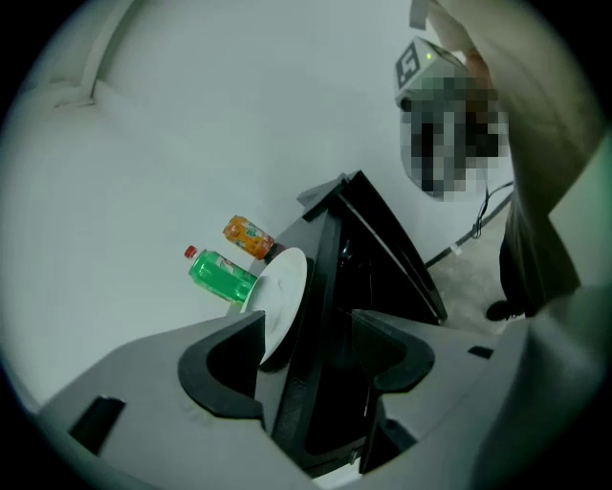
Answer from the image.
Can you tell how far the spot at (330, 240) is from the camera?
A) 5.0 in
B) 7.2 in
B

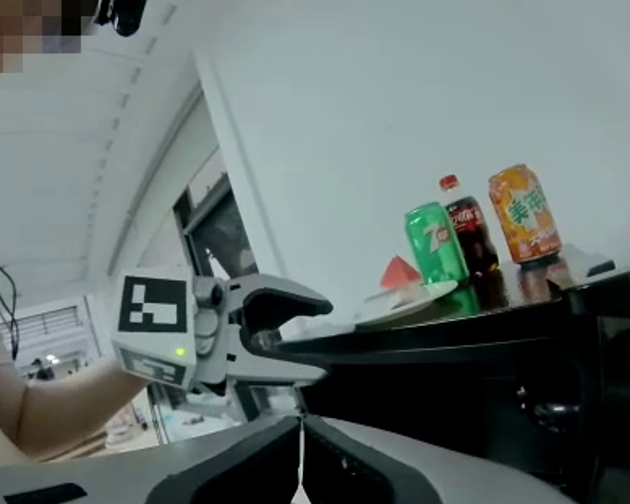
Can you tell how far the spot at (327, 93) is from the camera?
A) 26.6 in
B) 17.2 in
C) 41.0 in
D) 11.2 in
A

